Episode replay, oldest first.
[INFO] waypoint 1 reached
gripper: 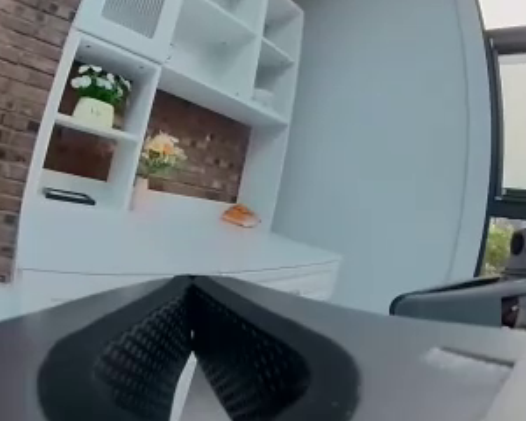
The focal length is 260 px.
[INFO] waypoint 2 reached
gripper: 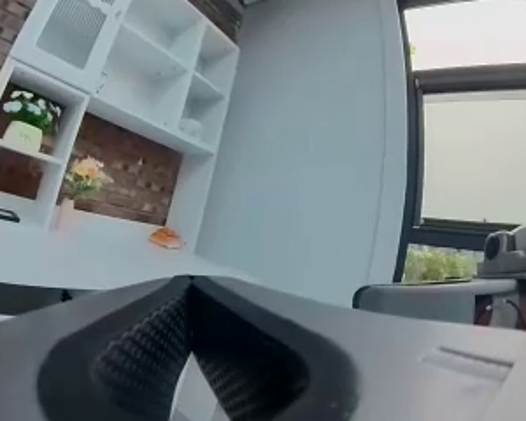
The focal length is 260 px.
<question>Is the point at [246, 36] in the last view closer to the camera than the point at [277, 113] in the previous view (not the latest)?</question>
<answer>No.</answer>
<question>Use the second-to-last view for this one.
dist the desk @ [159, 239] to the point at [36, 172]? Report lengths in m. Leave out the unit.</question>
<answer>0.37</answer>
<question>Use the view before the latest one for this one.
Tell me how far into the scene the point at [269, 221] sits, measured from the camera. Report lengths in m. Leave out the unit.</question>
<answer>1.27</answer>
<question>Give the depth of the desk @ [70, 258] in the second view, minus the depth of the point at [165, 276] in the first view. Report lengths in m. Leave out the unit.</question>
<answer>0.13</answer>
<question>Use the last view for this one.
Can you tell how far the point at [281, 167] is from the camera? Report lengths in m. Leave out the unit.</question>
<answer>1.46</answer>
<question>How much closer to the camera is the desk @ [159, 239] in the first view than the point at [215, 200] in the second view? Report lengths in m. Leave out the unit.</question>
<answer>0.98</answer>
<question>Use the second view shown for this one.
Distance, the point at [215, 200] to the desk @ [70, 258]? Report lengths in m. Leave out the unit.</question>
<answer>1.07</answer>
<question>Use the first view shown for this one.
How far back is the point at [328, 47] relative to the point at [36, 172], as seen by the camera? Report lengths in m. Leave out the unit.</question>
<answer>0.94</answer>
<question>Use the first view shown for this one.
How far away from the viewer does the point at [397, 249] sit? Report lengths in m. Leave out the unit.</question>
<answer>1.21</answer>
